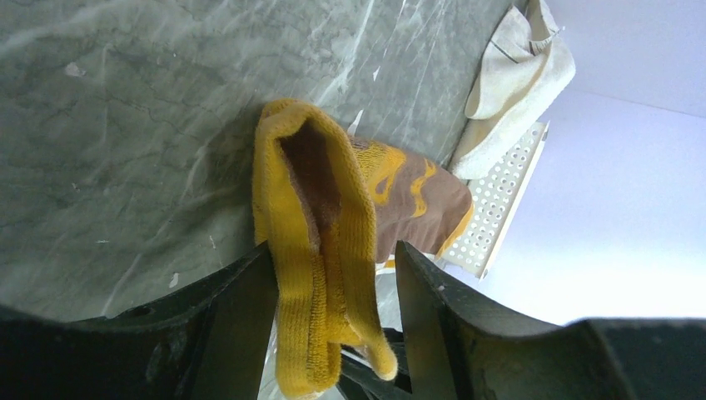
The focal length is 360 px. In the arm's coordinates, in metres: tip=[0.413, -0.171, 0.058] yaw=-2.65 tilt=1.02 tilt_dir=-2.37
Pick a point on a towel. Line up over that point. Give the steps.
Towel: at (528, 68)
Spot straight below the gripper: (246, 201)
Gap right in the picture: about 0.384 m
Gap up in the picture: about -0.023 m (measured in the arm's xy plane; from this camera angle, the point appears above the landing spot)
Picture right, in the arm's axes = (cos(yaw), sin(yaw)) = (cos(-2.65), sin(-2.65)) = (-0.882, -0.472)
Picture up, in the arm's axes = (-sin(yaw), cos(yaw)) = (0.472, -0.882)
Move = gap right * picture right + gap up * picture up = 0.384 * (-0.882, -0.472) + (-0.023) * (0.472, -0.882) = (-0.350, -0.161) m
Goal = tip + move = (0.413, -0.171) + (-0.350, -0.161) = (0.063, -0.332) m
Length of the move = sqrt((-0.350)^2 + (-0.161)^2) = 0.385 m
Lined up already (within 0.02 m)? 0.385 >= 0.02, so no
